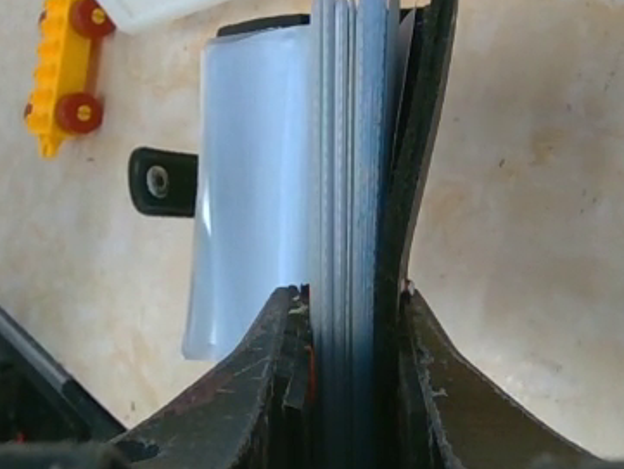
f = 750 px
In this image, the depth of the spot at column 173, row 263 is roughly 42.0 centimetres.
The spot at column 467, row 379 sits 9.6 centimetres from the camera.
Along the camera's viewing axis, the spot at column 526, row 52 is 26.9 centimetres out.
From the look of it, the spot at column 616, row 92 is 24.1 centimetres from the camera.
